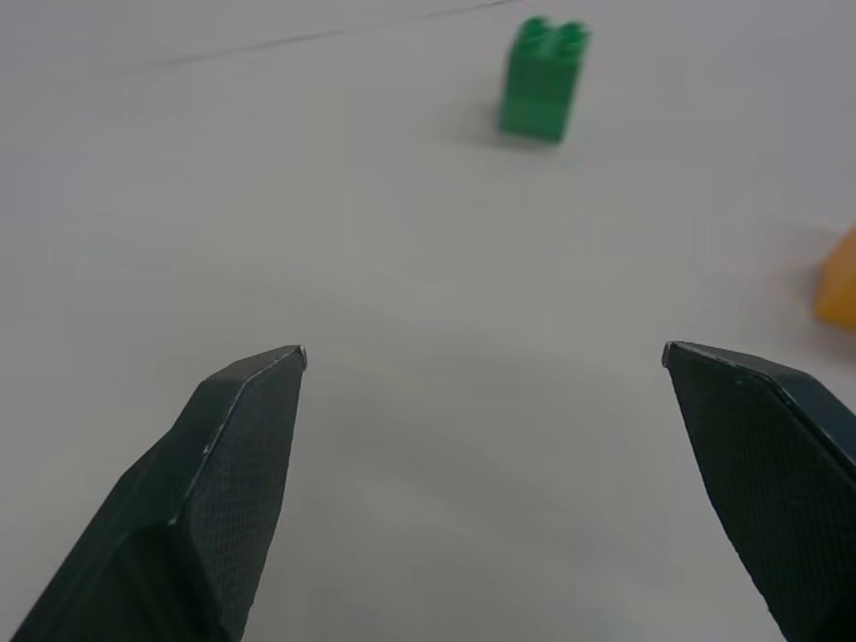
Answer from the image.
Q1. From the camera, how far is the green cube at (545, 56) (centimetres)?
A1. 21.5

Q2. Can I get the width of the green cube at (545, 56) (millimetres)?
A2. 30

